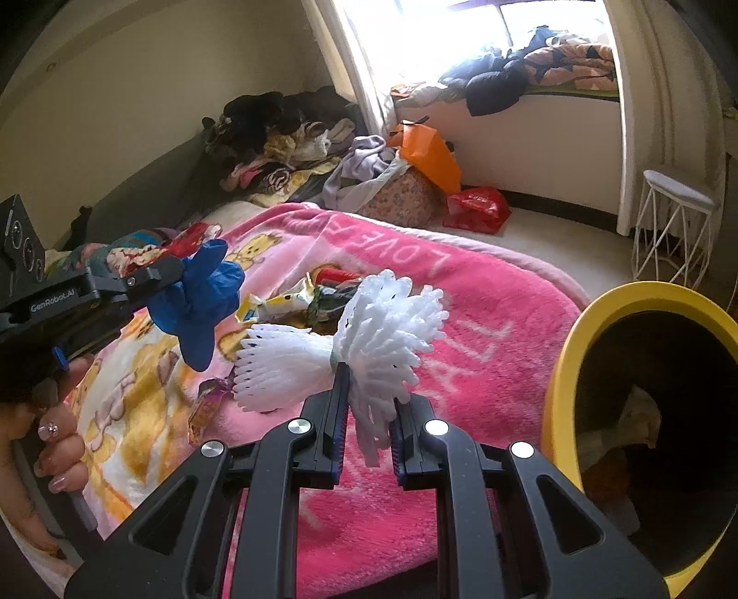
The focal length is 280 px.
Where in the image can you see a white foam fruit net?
(369,332)

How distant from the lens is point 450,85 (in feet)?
3.83

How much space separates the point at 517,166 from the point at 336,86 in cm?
127.2

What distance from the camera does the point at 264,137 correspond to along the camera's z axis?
55.93 inches

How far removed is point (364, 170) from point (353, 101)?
665 mm

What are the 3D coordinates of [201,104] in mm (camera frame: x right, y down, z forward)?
(-1366, -1630, 1589)

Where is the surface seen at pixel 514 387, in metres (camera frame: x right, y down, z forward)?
(0.116, 0.067, 0.194)

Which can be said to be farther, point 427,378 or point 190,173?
point 190,173

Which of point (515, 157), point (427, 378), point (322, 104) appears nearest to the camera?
point (427, 378)

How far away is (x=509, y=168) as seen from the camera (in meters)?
1.25

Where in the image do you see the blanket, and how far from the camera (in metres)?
(460, 368), 0.220 metres

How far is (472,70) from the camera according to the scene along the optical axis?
3.340 feet

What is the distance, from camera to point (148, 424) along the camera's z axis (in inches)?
10.17

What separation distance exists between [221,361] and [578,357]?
0.36m

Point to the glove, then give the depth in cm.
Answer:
(198, 304), 15.7 cm

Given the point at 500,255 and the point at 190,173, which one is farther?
the point at 190,173

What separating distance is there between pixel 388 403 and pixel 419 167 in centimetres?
144.6

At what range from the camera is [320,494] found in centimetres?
16.6

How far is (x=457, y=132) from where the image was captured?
1.33 metres

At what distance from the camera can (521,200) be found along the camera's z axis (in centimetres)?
132.7

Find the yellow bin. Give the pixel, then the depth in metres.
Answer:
[568, 358], 0.153 metres
